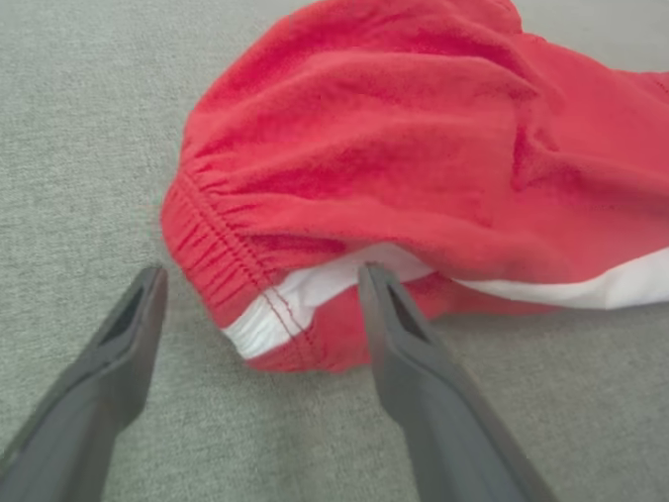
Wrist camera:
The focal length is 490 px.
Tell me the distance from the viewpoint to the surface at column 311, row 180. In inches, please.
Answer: approx. 5.6 inches
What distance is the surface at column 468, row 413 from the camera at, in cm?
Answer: approx. 7.4 centimetres
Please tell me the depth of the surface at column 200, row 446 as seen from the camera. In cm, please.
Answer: approx. 13.1 centimetres
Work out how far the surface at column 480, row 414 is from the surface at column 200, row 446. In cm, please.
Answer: approx. 8.8 centimetres
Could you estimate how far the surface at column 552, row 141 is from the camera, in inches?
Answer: approx. 8.7 inches
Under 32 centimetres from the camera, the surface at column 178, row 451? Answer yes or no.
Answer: yes
